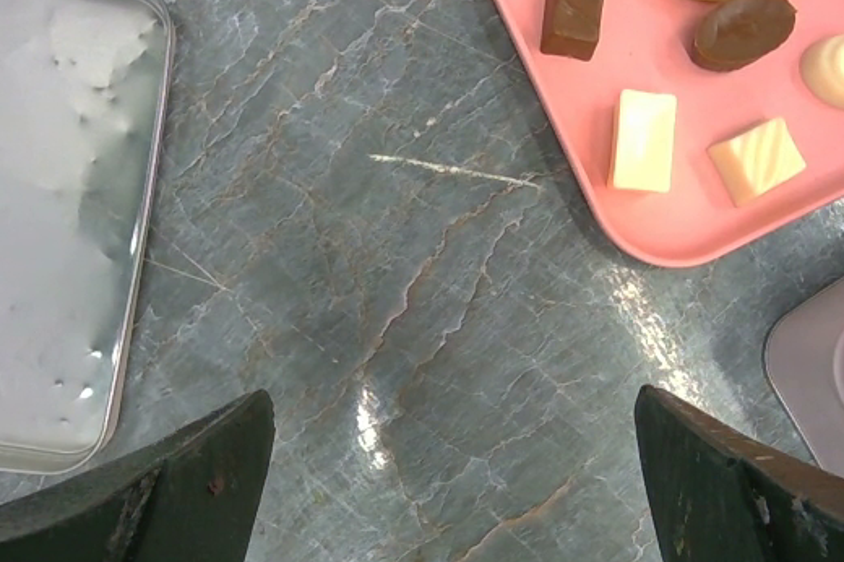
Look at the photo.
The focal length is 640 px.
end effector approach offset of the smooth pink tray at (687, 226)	10.7 centimeters
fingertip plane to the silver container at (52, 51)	14.8 centimeters
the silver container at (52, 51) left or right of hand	left
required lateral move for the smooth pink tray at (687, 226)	right
